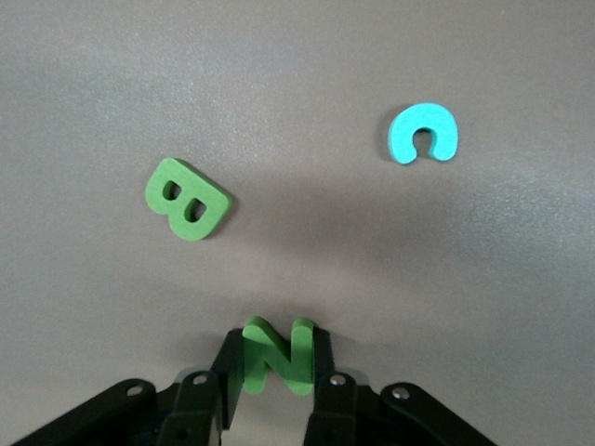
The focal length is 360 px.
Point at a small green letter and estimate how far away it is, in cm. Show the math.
Pixel: (174, 176)
Opposite edges: (152, 176), (216, 225)
Apparent size = √((216 − 152)² + (225 − 176)²) = 81 px
True size ≈ 3.1 cm
Depth = focal length × true size ÷ apparent size = 360 × 3.1 ÷ 81 = 13.8 cm
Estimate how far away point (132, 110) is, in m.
0.142
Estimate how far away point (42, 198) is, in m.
0.149
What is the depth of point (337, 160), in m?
0.143
